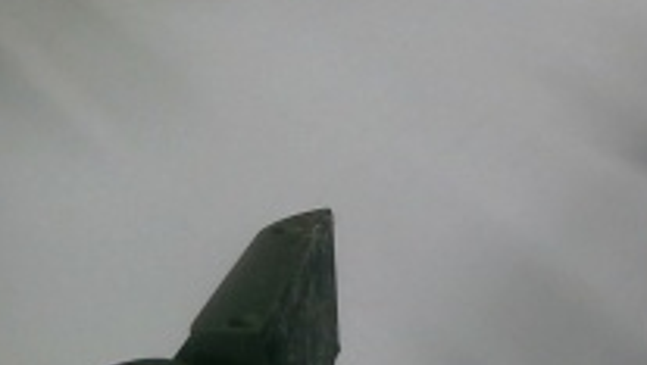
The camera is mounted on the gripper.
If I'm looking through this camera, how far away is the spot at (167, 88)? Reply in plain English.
Approximately 26 centimetres.
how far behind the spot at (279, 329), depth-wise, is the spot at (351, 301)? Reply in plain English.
About 12 centimetres.
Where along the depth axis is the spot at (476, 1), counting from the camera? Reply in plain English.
Approximately 25 centimetres.
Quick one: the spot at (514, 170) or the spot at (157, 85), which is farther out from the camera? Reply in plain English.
Probably the spot at (157, 85).
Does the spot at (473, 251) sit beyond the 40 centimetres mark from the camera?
nope
